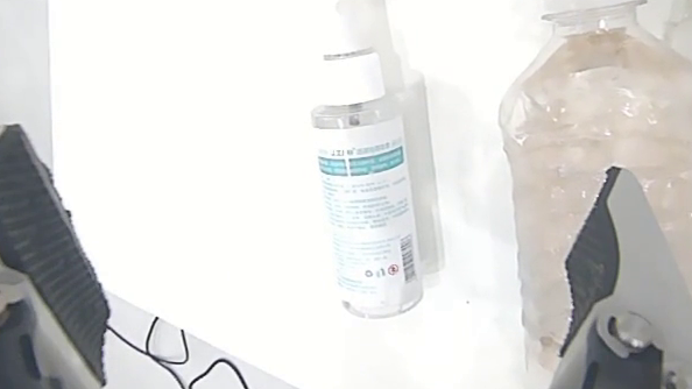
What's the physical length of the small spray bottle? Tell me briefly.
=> close to 0.13 meters
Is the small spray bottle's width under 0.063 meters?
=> Yes
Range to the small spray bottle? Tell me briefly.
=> 0.23 meters, roughly.
